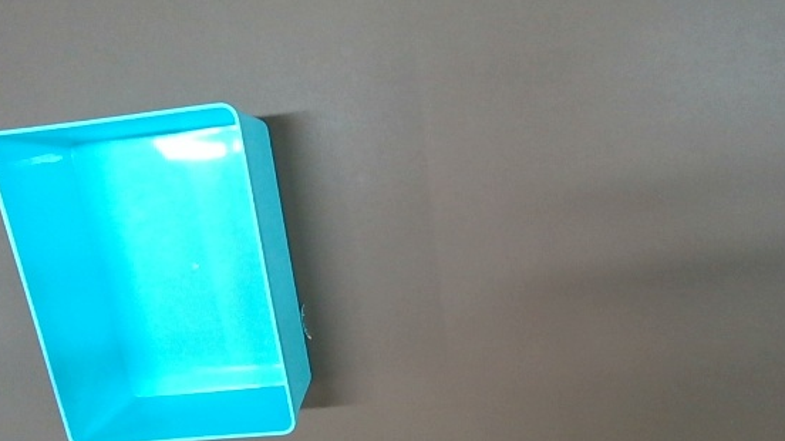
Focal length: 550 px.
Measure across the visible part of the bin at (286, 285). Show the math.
Real size ≈ 25.2 cm
Edge pixels: (29, 303), (289, 255)
Size in the image = √((289 − 29)² + (303 − 255)²) = 264 px
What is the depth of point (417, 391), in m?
0.644
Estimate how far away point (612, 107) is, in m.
0.564
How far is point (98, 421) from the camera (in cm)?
59.7
